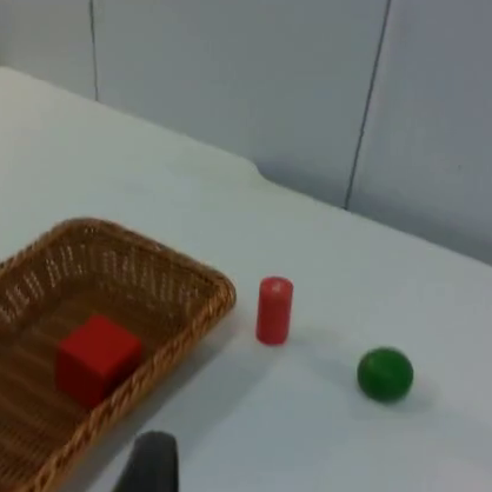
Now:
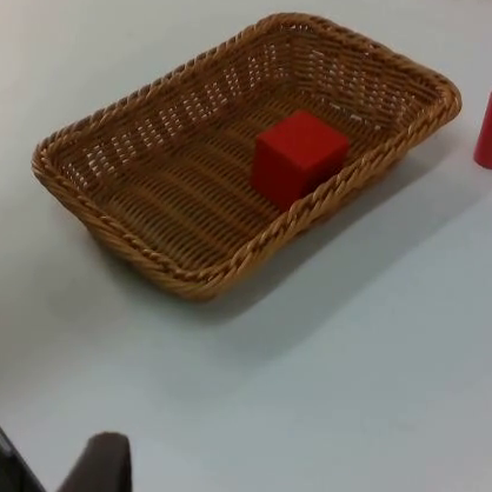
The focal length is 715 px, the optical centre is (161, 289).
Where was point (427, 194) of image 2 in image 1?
[220, 376]
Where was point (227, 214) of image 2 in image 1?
[36, 419]
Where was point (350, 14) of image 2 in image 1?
[140, 206]
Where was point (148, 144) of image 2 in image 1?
out of view
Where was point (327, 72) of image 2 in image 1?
[121, 268]
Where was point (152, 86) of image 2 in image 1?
out of view
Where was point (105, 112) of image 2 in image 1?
out of view
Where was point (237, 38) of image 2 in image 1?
[33, 245]
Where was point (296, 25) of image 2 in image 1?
[87, 228]
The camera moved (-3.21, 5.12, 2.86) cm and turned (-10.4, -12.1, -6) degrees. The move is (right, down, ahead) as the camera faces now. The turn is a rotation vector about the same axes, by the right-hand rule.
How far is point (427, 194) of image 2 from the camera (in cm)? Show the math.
Match in image 1: (220, 376)
Lens distortion: small
Without the rotation = (220, 376) rotated by (10.4, 12.1, 6) degrees = (373, 260)
Shift in y = 260 − 194 = 66 px
Pixels from centre = 260 − 289 = -29 px
Depth = (focal length × move down − pixels from centre × move ahead) ÷ shift = (715 × 5.12 − (-29) × 2.86) ÷ 66 = (3660.8 − (-82.94)) ÷ 66 = 3743.74 ÷ 66 = 56.7 cm
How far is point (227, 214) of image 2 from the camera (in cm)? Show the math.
Match in image 1: (36, 419)
Lens distortion: small
Without the rotation = (36, 419) rotated by (10.4, 12.1, 6) degrees = (183, 281)
Shift in y = 281 − 214 = 67 px
Pixels from centre = 281 − 289 = -8 px
Depth = (focal length × move down − pixels from centre × move ahead) ÷ shift = (715 × 5.12 − (-8) × 2.86) ÷ 67 = (3660.8 − (-22.88)) ÷ 67 = 3683.68 ÷ 67 = 55.0 cm
